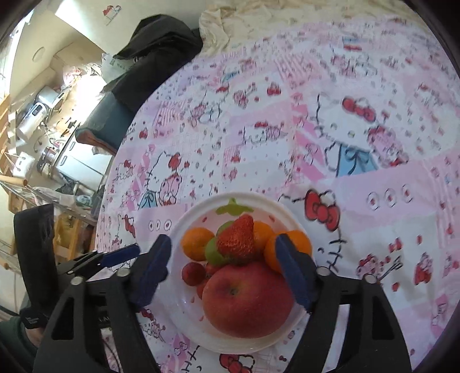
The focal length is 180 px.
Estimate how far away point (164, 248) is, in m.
0.099
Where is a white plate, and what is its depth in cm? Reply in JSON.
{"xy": [179, 298], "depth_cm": 20.5}
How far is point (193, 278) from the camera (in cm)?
19.9
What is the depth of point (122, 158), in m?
0.398
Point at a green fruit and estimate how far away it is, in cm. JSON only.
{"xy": [214, 258], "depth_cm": 17.1}
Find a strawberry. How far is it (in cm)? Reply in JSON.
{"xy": [235, 241], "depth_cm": 14.1}
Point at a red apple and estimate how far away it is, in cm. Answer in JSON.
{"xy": [248, 301], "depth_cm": 11.4}
